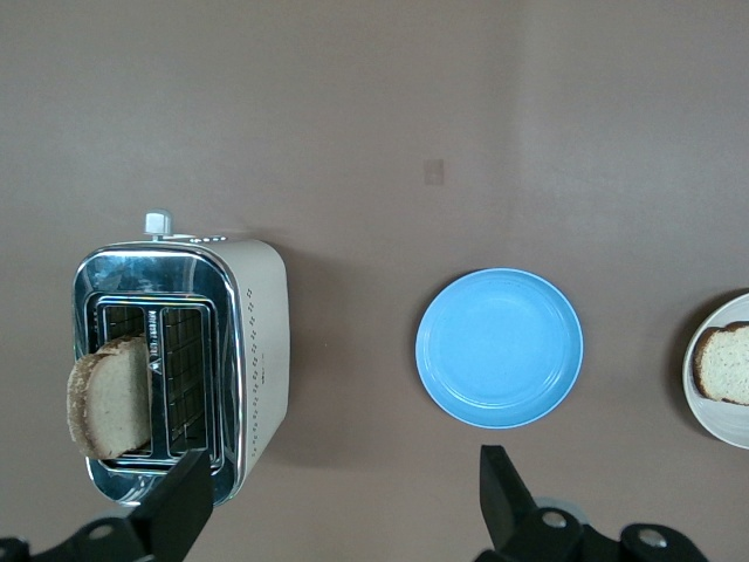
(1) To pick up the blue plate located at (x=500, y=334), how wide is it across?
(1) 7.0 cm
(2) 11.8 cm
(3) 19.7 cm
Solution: 3
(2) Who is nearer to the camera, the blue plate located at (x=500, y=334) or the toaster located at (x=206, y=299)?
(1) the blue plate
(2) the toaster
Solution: 2
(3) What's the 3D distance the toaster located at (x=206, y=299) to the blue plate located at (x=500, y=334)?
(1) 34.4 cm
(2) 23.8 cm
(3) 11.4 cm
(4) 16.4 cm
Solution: 1
